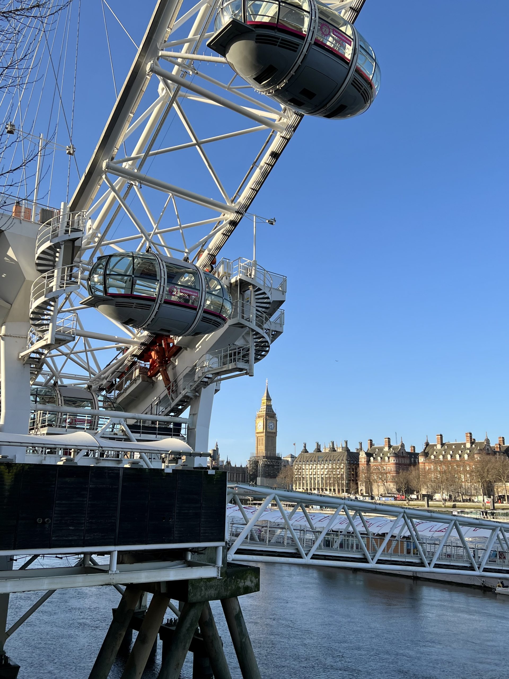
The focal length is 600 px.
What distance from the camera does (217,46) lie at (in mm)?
11891

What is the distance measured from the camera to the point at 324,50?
39.5 feet

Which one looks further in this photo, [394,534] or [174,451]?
[394,534]

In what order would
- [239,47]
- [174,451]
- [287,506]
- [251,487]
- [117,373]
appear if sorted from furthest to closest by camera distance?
[287,506] > [117,373] > [251,487] > [174,451] > [239,47]

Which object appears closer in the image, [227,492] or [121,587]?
[227,492]

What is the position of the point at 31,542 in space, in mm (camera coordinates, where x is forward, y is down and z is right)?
(11938, 4041, -4444)

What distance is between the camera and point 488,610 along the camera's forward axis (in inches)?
1385

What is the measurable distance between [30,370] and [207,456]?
7843 mm

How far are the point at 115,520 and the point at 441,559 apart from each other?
1926cm

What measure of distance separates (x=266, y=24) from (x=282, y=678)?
1980 cm

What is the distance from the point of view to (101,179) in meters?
21.1

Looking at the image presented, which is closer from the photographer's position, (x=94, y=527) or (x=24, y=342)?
(x=94, y=527)

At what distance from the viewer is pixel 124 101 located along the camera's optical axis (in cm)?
1797

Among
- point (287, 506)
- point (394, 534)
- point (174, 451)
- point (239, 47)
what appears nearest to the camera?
point (239, 47)

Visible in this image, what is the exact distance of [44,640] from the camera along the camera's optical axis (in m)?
24.8

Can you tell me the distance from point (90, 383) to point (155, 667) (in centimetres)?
1487

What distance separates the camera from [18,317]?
65.8ft

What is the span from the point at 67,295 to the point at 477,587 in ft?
120

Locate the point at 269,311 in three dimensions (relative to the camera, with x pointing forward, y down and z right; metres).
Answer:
(26.94, -1.25, 0.66)

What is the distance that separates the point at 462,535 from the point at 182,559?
46.6 ft

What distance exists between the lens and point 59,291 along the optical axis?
58.5 ft

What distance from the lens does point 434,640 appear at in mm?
27266

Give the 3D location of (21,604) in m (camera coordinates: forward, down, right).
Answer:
(31.80, 14.06, -12.41)
